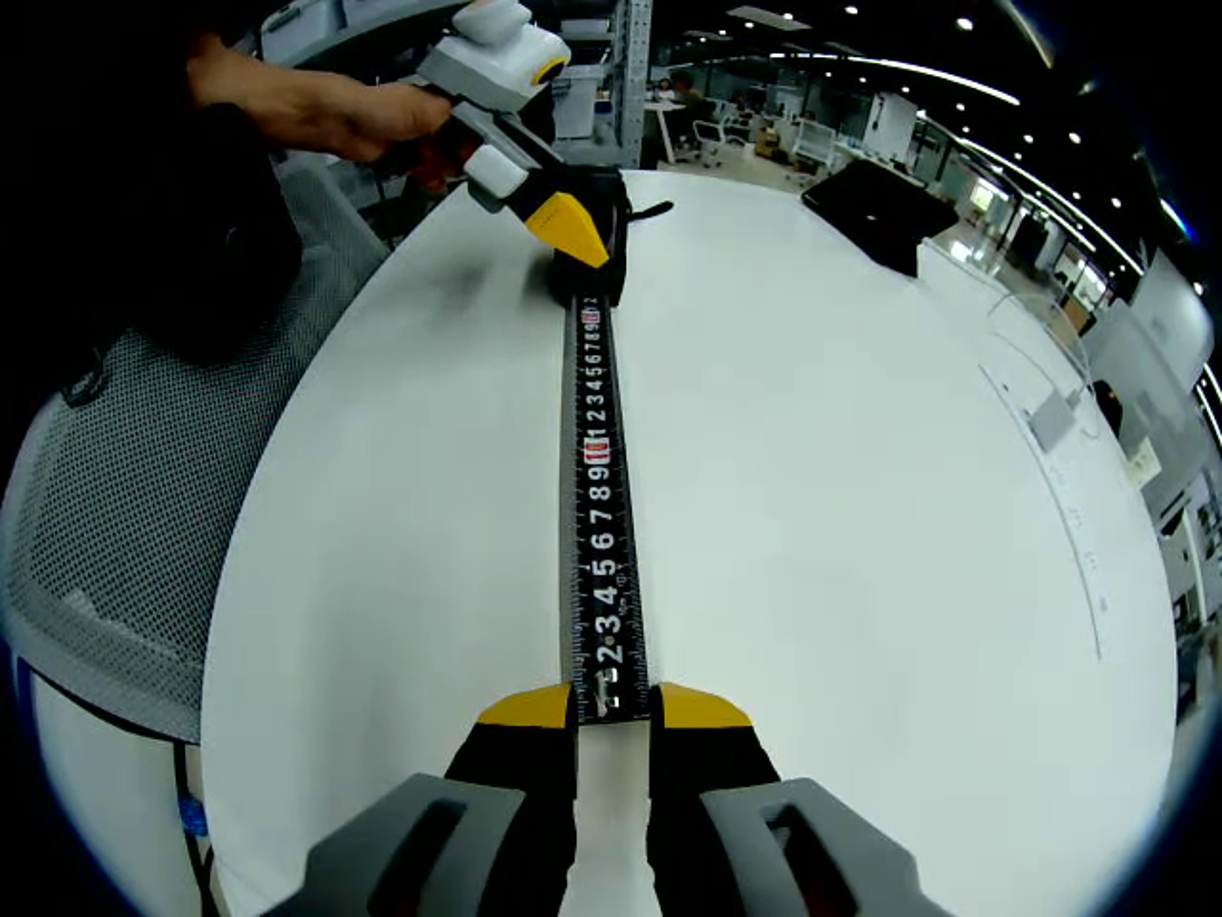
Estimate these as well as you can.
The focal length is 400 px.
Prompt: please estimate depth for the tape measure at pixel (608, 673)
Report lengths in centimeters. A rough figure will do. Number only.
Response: 11

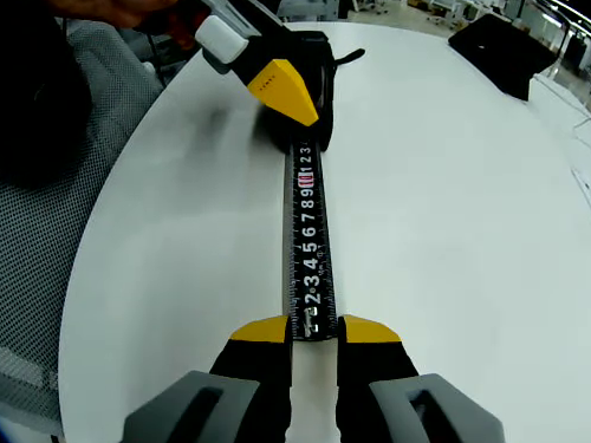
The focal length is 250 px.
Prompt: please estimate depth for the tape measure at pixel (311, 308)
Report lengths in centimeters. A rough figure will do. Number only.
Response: 11

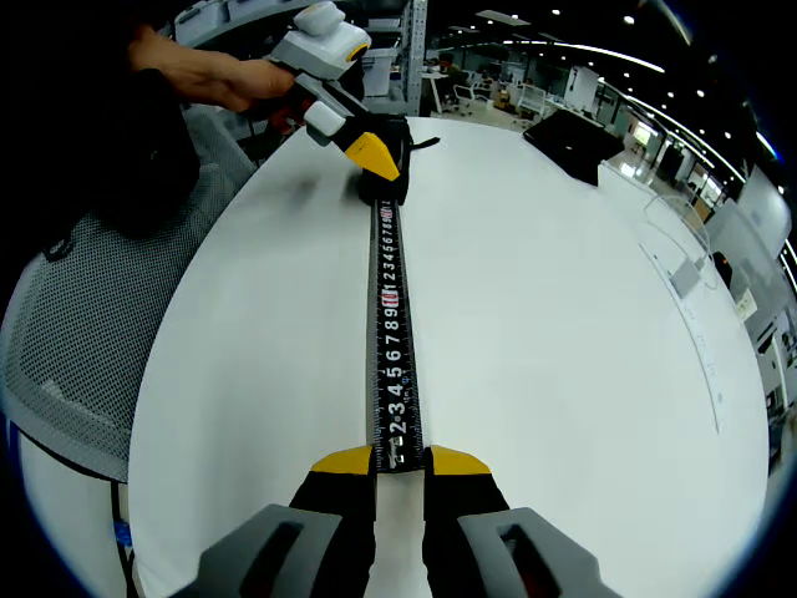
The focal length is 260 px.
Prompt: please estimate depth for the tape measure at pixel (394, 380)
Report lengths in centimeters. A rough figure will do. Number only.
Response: 13

